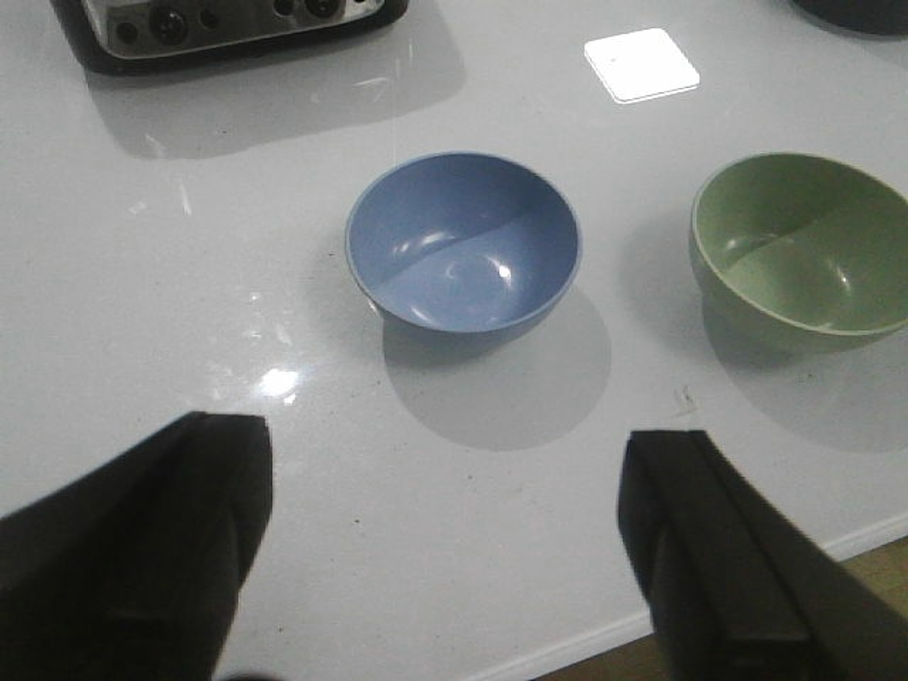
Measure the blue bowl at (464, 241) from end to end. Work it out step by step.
Real size ≈ 13.2 cm
Edges: (346, 249), (579, 249)
Apparent size = 579 - 346 = 233 px
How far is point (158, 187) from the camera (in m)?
0.49
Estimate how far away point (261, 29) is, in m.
0.54
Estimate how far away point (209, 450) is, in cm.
9.9
